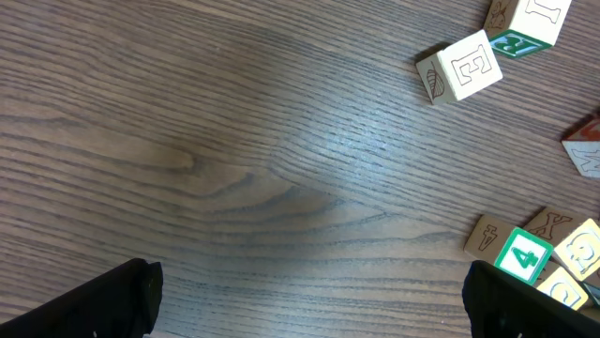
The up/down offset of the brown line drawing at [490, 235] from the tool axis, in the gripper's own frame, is 5 centimeters down.
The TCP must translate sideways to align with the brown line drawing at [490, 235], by 12 centimeters to the right.
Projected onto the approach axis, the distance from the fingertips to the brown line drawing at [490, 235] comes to 9 centimeters.
